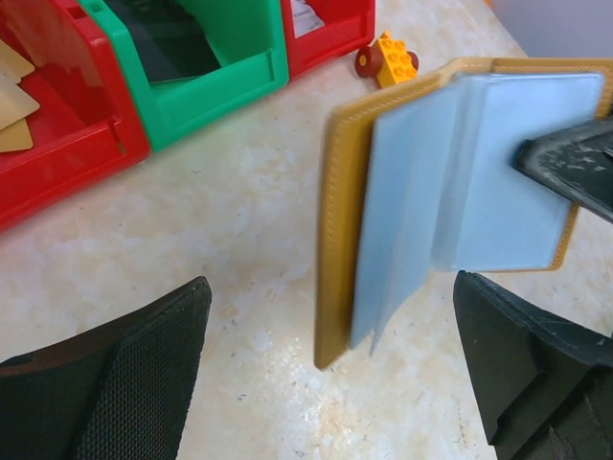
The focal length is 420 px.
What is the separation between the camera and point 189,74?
309 mm

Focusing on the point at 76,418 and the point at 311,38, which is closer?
the point at 76,418

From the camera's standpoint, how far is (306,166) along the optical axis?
0.332m

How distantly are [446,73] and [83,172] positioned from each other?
0.188 metres

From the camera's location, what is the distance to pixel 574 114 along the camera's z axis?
0.164 metres

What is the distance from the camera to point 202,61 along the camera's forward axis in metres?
0.316

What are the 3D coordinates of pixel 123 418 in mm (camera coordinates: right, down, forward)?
(-38, 39, 89)

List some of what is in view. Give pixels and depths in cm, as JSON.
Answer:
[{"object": "table", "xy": [213, 240], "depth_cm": 27.7}, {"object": "green bin", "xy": [213, 101], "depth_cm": 27.1}, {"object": "red bin", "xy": [40, 182], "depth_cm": 21.2}]

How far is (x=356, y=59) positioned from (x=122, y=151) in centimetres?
24.8

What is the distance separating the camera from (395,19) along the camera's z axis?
460 mm

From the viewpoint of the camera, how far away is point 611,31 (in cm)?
53.8

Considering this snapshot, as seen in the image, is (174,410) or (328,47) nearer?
(174,410)

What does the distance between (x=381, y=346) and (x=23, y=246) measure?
23.1cm

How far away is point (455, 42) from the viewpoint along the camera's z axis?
0.499 metres

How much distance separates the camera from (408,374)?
0.301 meters

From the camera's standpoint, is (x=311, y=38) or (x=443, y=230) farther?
(x=311, y=38)

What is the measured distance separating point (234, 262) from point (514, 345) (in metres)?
0.207

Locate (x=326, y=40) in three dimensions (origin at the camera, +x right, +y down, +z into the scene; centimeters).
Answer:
(1.7, -15.5, 33.8)
